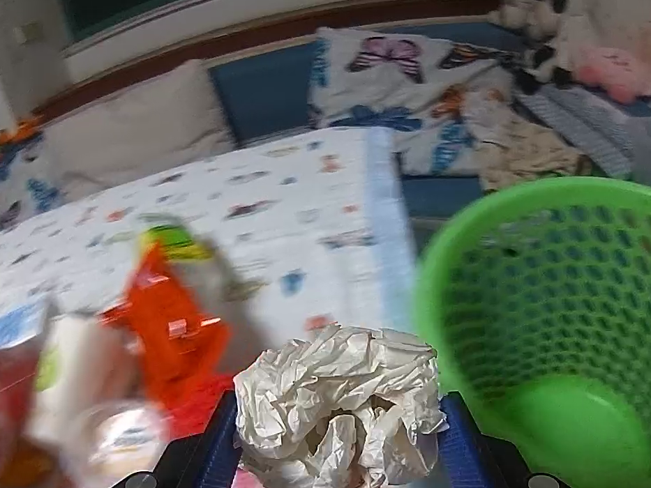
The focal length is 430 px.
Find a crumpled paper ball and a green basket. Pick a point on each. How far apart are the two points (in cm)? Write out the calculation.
Crumpled paper ball: at (338, 410), depth ≈ 10.8 cm
Green basket: at (609, 330), depth ≈ 39.0 cm
Difference across the image ≈ 28.2 cm
Depth difference = 39.0 - 10.8 = 28.2 cm
Total distance = √(difference across the image² + depth difference²) = √(28.2² + 28.2²) = 39.9 cm
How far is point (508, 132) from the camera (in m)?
1.06
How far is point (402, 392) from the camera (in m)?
0.11
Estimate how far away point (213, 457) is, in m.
0.09
